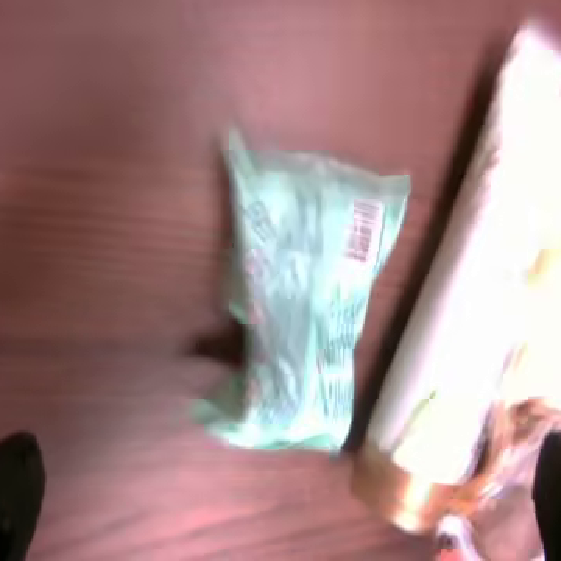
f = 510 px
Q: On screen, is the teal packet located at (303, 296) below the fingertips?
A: no
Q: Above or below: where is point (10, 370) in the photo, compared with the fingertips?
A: above
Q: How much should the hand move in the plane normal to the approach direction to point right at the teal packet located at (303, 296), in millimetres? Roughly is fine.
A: right 10 mm / down 25 mm
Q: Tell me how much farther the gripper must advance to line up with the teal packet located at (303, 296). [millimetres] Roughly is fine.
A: approx. 114 mm
